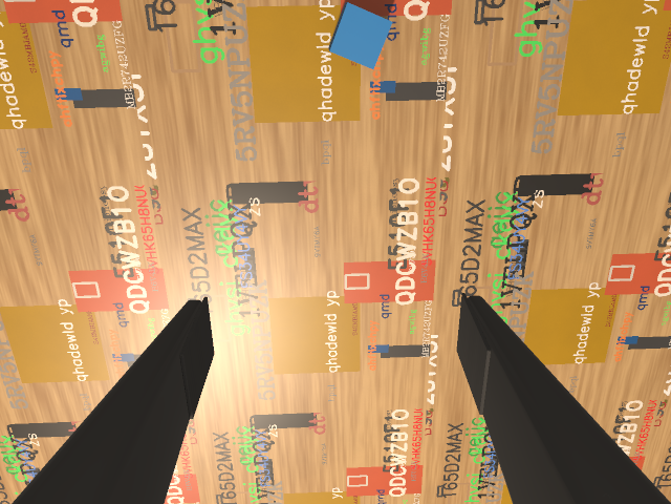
[request] What's the distance to pixel <497, 204> from the camera position?
1) 75.2 cm
2) 39.3 cm
[reply] 2
[request] Estimate the distance from the camera to the cube near <360, 36>.
1) 49.9 cm
2) 78.2 cm
3) 31.8 cm
[reply] 3
[request] I'd like to know the distance between pixel <552, 64> and the cube near <360, 36>.
1) 1.2 cm
2) 2.7 cm
3) 13.1 cm
4) 6.0 cm
[reply] 3
[request] Depth comparison between pixel <272, 139> and pixel <38, 396>: which is farther?
1) pixel <272, 139>
2) pixel <38, 396>
[reply] 2
[request] What's the distance between pixel <272, 139> and pixel <199, 11>?
1) 8.8 cm
2) 5.5 cm
3) 3.4 cm
[reply] 1
